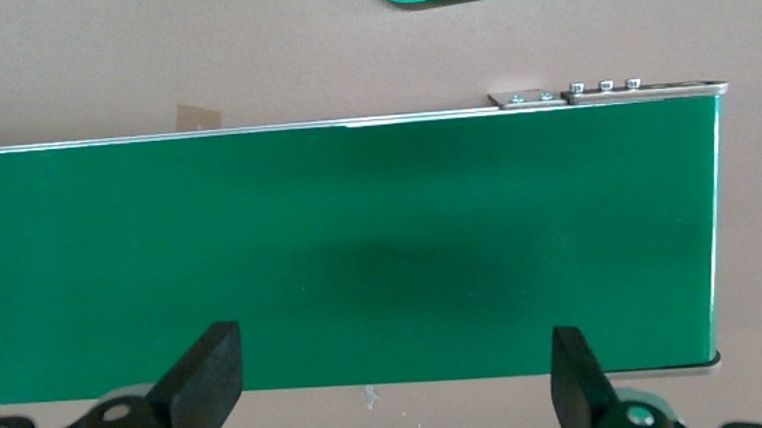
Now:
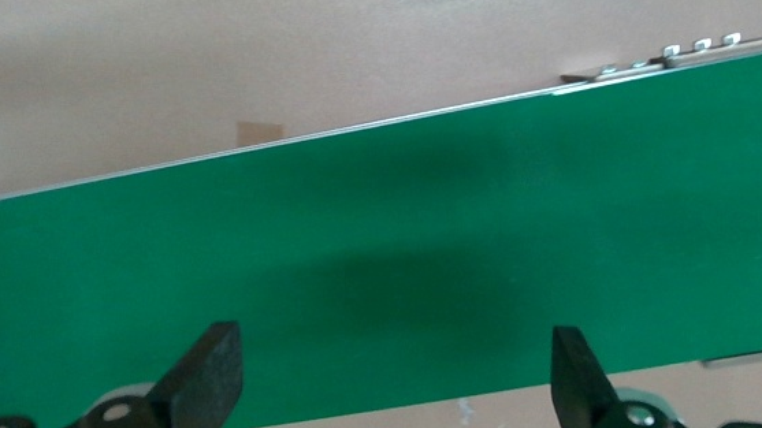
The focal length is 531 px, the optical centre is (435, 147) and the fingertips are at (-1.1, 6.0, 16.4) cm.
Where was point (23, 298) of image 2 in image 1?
out of view
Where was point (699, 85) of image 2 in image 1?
[599, 122]
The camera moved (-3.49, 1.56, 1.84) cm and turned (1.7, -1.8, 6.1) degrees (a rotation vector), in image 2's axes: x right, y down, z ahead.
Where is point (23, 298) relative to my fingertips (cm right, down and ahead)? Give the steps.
Match in image 1: out of view, so can't triangulate
Estimated depth: about 27.7 cm
Right of the camera: about -21.8 cm
Down from the camera: about 8.0 cm
Offset = (right, down, depth) - fingertips = (-21.8, 8.0, 27.7) - (-1.1, 6.0, 16.4) = (-20.7, 2.0, 11.3) cm
Between the fingers? no
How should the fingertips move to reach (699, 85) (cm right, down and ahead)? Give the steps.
Match in image 1: (599, 122)
Lens distortion: small
Corrected for the turn = (599, 122) rotated by (-1.7, 1.8, -6.1) degrees = (614, 119)
Shift in x = 614 - 699 = -85 px
Pixels from centre = 614 - 435 = 179 px
Depth = (focal length * move right - pixels from centre * move ahead) / shift = (531 * (-3.49) - 179 * 1.84) / (-85) = (-1853.19 - 329.36) / (-85) = -2182.55 / (-85) = 25.7 cm
Right of the camera = (x - centre x) * depth / focal length = (699 - 435) * 25.7 / 531 = 12.8 cm
Down from the camera = (y - centre y) * depth / focal length = (85 - 147) * 25.7 / 531 = -3.0 cm
Offset = (right, down, depth) - fingertips = (12.8, -3.0, 25.7) - (-1.1, 6.0, 16.4) = (13.9, -9.0, 9.3) cm
Between the fingers? no
